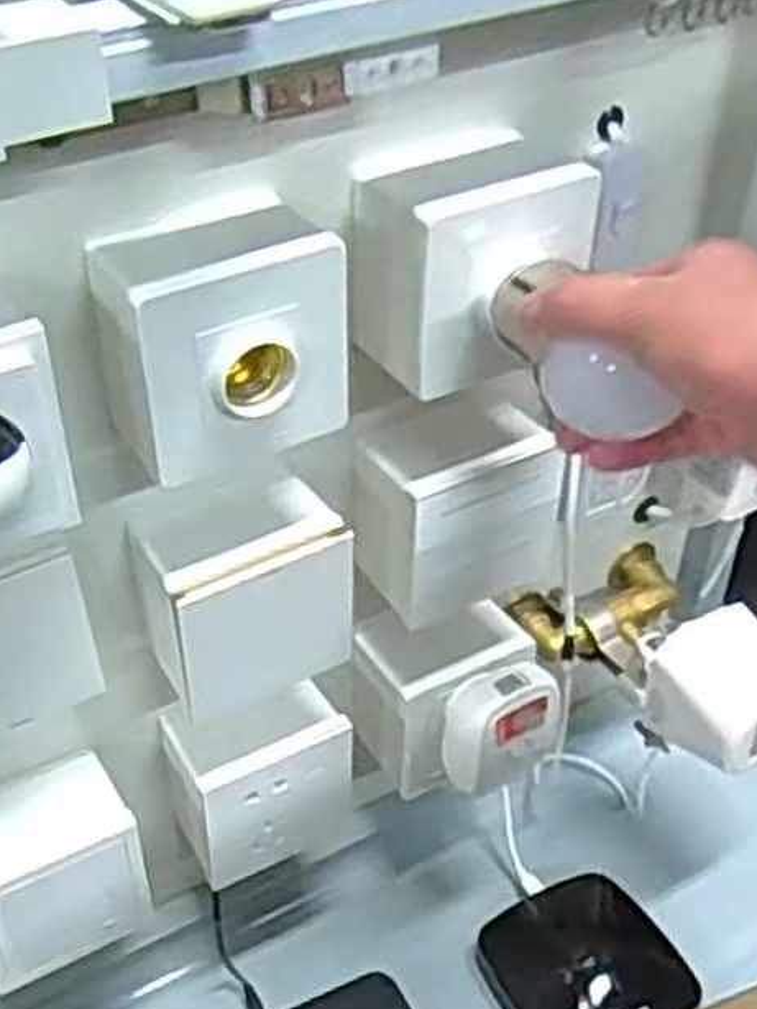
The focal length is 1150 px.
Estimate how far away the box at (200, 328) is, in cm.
45.7
